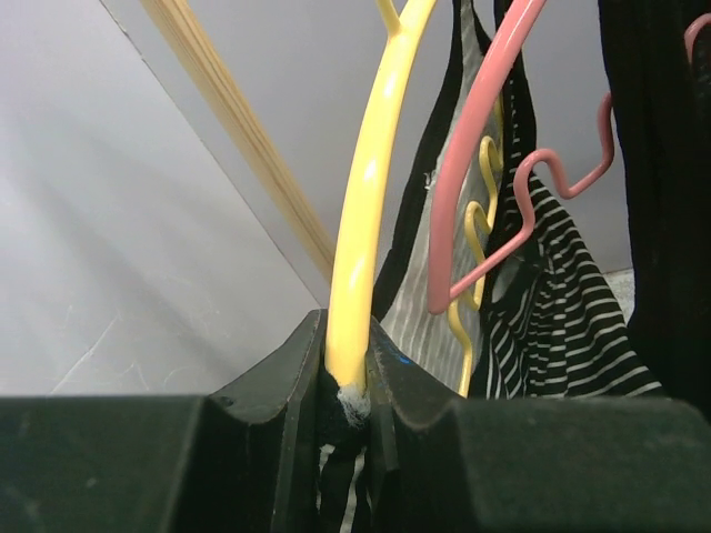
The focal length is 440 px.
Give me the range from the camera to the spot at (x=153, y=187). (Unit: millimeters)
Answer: approximately 475 mm
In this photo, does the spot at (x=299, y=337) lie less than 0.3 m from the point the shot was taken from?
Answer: yes
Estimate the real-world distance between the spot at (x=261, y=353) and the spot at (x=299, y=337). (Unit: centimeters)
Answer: approximately 48 cm
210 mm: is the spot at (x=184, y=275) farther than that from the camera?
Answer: yes
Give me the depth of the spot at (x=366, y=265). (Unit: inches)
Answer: approximately 5 in
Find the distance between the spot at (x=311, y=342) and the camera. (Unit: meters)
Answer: approximately 0.11 m
